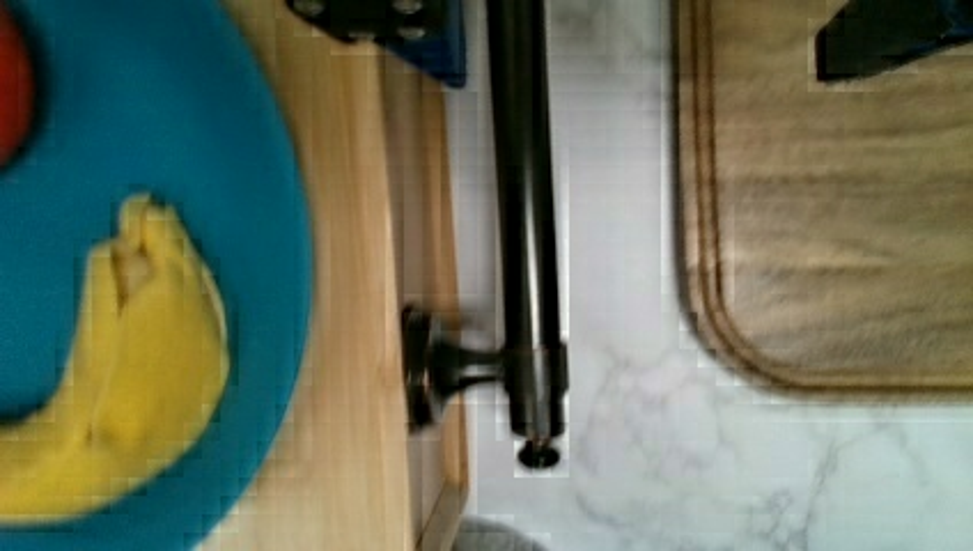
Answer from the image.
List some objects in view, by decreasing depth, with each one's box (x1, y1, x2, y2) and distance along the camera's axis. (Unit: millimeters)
- wooden cutting board: [675, 0, 973, 397]; 318 mm
- blue plate: [0, 0, 312, 551]; 216 mm
- red apple: [0, 2, 34, 165]; 205 mm
- yellow banana: [0, 195, 229, 526]; 196 mm

